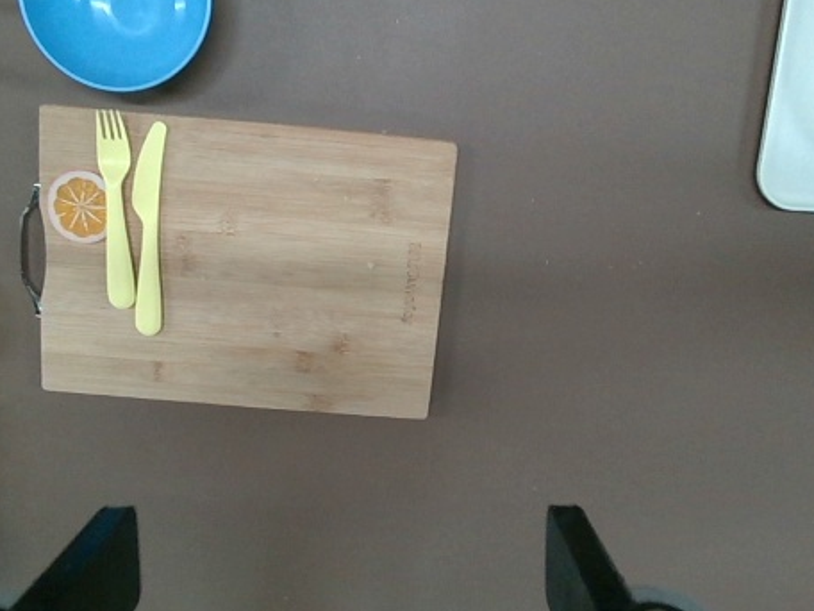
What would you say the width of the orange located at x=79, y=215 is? 4.5 cm
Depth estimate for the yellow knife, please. 54.8 cm
